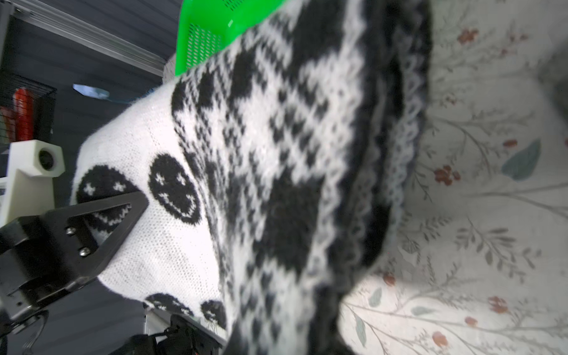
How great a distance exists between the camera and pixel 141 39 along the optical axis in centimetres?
64.7

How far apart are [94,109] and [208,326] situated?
636mm

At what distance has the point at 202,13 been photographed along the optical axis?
40.8 centimetres

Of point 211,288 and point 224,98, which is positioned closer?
point 224,98

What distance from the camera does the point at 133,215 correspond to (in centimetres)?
20.3

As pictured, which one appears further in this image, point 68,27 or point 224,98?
point 68,27

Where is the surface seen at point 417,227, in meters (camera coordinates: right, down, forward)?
(0.138, 0.048, 0.225)

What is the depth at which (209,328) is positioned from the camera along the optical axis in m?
0.444

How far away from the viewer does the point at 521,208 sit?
0.181 m

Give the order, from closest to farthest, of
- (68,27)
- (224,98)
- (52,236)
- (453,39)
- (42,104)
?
(224,98)
(52,236)
(453,39)
(42,104)
(68,27)

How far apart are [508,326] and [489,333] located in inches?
0.59

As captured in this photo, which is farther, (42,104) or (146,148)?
(42,104)

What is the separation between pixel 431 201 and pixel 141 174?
284 mm

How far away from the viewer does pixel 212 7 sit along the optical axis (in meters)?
0.407

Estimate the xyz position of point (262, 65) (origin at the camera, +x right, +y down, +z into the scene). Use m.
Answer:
(-0.007, -0.033, 0.066)

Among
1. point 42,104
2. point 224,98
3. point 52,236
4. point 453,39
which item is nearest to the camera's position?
point 224,98

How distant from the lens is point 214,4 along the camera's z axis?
0.404m

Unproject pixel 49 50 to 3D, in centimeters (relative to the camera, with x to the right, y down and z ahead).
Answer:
(-62.4, -31.5, 53.4)

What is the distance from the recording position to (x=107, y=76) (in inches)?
24.63

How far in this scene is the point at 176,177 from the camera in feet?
0.584

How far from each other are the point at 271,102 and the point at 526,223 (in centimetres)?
23.8

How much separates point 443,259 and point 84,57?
0.915m

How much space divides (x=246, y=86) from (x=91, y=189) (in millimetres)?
233
